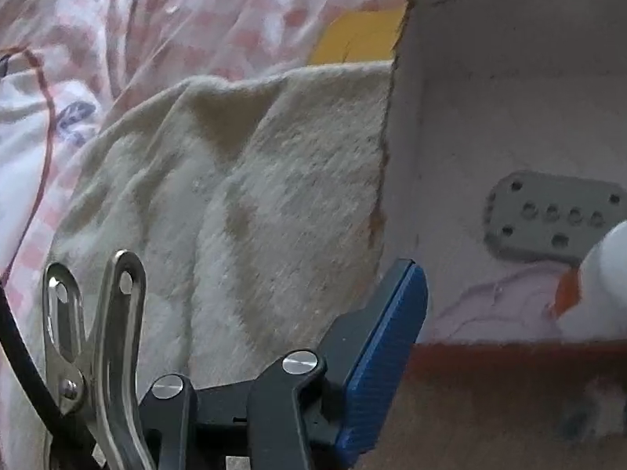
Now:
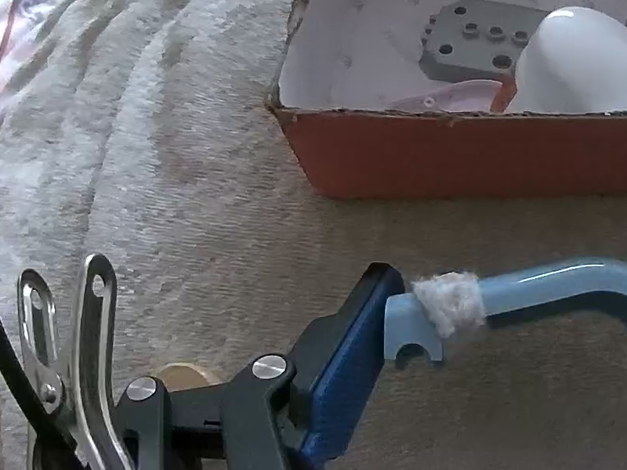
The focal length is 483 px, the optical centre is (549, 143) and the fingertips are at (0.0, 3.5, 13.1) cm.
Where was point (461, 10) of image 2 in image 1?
[517, 185]
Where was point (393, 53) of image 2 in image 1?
[457, 229]
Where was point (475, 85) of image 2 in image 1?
[538, 268]
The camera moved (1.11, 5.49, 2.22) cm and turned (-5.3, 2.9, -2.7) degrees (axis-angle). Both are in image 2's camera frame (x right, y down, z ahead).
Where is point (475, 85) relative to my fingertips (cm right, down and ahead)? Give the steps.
In image 1: (538, 268)
Lens distortion: small
Corrected for the turn = (538, 268) rotated by (5.3, -2.9, 2.7) degrees = (509, 220)
Disparity in y = 220 - 85 = 135 px
Pixels from centre = 220 - 143 = 77 px
Depth = (focal length · move down - pixels from centre · move ahead) / disparity = (483 · 5.49 - 77 · 2.22) / 135 = (2651.67 - 170.94) / 135 = 2480.73 / 135 = 18.4 cm
Right of the camera = (x - centre x) · depth / focal length = (475 - 549) · 18.4 / 483 = -2.8 cm
Down from the camera = (y - centre y) · depth / focal length = (85 - 143) · 18.4 / 483 = -2.2 cm
Offset = (right, down, depth) - fingertips = (-2.8, -2.2, 18.4) - (0.0, 3.5, 13.1) = (-2.8, -5.7, 5.3) cm
Between the fingers? no
